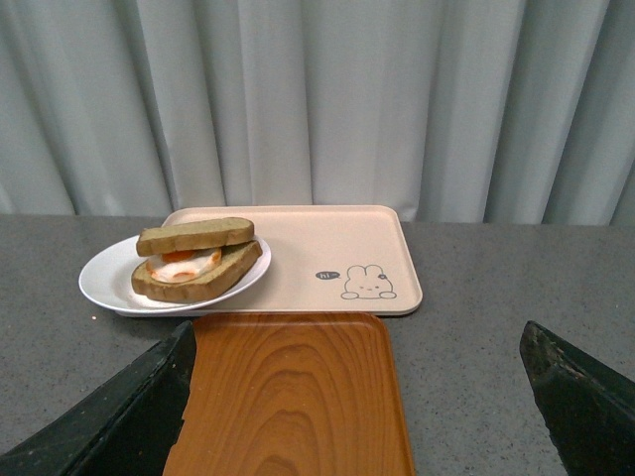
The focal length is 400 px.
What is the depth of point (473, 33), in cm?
52.0
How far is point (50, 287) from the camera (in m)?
0.520
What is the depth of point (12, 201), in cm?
69.7
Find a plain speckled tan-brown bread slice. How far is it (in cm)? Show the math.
Position in the image: (221, 232)
Edge pixels: (136, 243), (253, 228)
Span in the image = √((253 − 136)² + (243 − 228)²) = 118 px
Real span ≈ 13.6 cm
Depth = focal length × real span ÷ span in the image = 400 × 13.6 ÷ 118 = 46.1 cm
